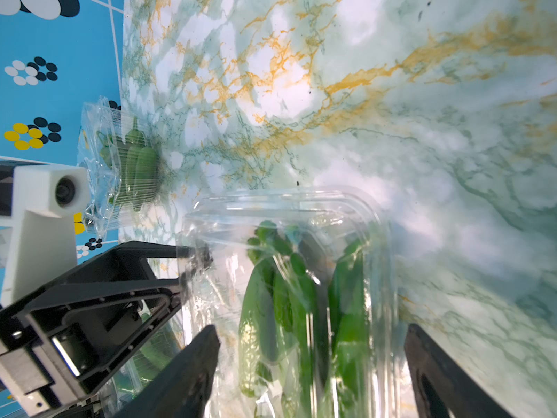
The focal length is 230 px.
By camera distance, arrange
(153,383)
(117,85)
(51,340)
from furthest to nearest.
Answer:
1. (117,85)
2. (51,340)
3. (153,383)

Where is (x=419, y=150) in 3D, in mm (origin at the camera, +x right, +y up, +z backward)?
(72, 28, -111)

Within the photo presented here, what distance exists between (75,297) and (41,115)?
519 millimetres

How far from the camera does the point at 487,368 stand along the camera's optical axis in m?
0.096

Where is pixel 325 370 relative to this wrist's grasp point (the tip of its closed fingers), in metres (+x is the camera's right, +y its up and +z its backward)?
(0.011, -0.021, -0.013)

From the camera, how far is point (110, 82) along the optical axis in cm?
53.6

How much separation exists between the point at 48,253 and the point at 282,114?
0.191 meters

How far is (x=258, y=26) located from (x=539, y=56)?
18.0 centimetres

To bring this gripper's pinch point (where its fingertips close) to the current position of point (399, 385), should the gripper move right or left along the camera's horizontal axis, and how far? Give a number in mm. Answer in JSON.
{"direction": "right", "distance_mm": 56}

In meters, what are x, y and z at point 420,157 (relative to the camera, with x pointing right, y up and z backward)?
(0.072, 0.024, -0.111)

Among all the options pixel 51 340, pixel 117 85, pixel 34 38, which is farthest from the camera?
pixel 117 85

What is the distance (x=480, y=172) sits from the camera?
0.094m

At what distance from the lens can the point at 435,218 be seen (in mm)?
108

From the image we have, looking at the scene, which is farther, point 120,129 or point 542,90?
point 120,129

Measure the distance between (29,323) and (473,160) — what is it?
25.1 cm

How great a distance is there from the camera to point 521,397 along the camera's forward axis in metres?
0.089

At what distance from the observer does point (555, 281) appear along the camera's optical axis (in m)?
0.080

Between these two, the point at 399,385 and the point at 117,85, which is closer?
the point at 399,385

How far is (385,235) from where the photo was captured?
0.125 m

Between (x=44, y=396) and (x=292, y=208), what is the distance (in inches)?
7.51

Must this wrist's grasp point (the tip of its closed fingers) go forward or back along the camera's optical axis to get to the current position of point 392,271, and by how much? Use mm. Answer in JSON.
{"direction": "forward", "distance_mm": 29}

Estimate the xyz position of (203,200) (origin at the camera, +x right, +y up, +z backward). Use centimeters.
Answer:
(-7.8, 0.9, -26.3)

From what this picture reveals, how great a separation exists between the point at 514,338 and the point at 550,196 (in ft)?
0.187

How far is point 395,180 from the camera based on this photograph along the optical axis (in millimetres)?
120

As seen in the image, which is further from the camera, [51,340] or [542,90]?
[51,340]

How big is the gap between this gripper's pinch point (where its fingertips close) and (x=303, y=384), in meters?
0.033

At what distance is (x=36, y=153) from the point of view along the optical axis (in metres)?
0.511
